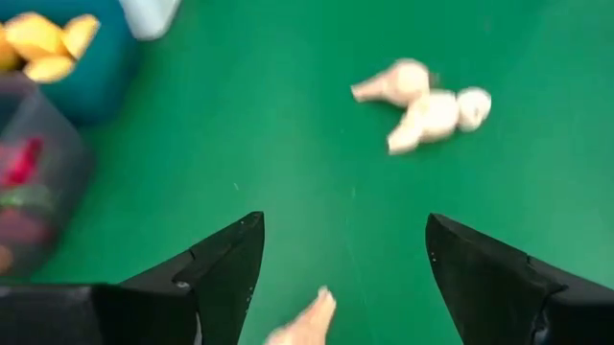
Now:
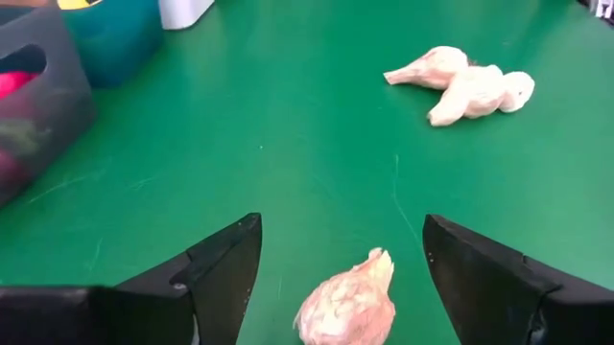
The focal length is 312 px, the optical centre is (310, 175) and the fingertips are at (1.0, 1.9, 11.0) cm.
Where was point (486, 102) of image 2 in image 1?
[439, 131]
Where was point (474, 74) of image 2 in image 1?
[430, 102]
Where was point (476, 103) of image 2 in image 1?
[430, 133]
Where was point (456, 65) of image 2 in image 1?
[415, 86]
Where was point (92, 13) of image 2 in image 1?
[69, 79]
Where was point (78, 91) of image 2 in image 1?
[76, 151]
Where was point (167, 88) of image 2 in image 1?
[152, 119]
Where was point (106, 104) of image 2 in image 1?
[101, 144]
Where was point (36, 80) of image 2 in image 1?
[42, 159]
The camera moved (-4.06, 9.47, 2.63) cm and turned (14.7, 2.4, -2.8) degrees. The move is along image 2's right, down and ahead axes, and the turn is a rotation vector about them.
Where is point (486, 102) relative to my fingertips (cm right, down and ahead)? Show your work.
Match in image 1: (439, 131)
Lens distortion: small
Without the rotation = (439, 131) rotated by (-14.7, -2.4, 2.8) degrees = (424, 217)
Disparity in y = 217 − 102 = 115 px
Pixels from centre = 217 − 175 = 42 px
Depth = (focal length × move down − pixels from centre × move ahead) ÷ disparity = (312 × 9.47 − 42 × 2.63) ÷ 115 = (2954.64 − 110.46) ÷ 115 = 2844.18 ÷ 115 = 24.7 cm
Right of the camera ≈ 14.2 cm
Down from the camera ≈ -5.9 cm
Offset = (right, down, depth) − fingertips = (14.2, -5.9, 24.7) − (1.0, 1.9, 11.0) = (13.2, -7.8, 13.7) cm
Would the fingertips close on that exact spot? no
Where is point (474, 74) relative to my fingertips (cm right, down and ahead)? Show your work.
Match in image 1: (430, 102)
Lens distortion: small
Without the rotation = (430, 102) rotated by (-14.7, -2.4, 2.8) degrees = (414, 189)
Disparity in y = 189 − 74 = 115 px
Pixels from centre = 189 − 175 = 14 px
Depth = (focal length × move down − pixels from centre × move ahead) ÷ disparity = (312 × 9.47 − 14 × 2.63) ÷ 115 = (2954.64 − 36.82) ÷ 115 = 2917.82 ÷ 115 = 25.4 cm
Right of the camera ≈ 13.6 cm
Down from the camera ≈ -8.3 cm
Offset = (right, down, depth) − fingertips = (13.6, -8.3, 25.4) − (1.0, 1.9, 11.0) = (12.6, -10.2, 14.4) cm
Would the fingertips close on that exact spot? no
